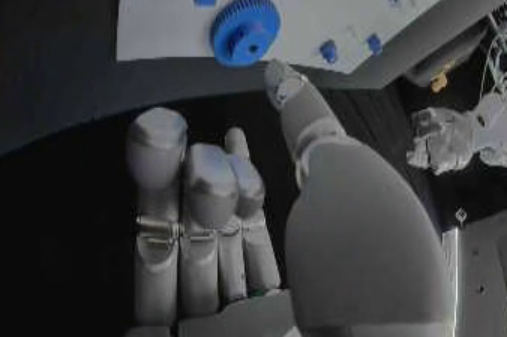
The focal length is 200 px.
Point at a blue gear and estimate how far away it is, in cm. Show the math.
Location: (242, 33)
Opposite edges: (216, 58), (271, 3)
Size in pixels = √((271 − 216)² + (58 − 3)²) = 78 px
True size ≈ 5.7 cm
Depth = focal length × true size ÷ size in pixels = 200 × 5.7 ÷ 78 = 14.6 cm
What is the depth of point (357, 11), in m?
0.199
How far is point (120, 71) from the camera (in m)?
0.126
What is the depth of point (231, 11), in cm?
12.5
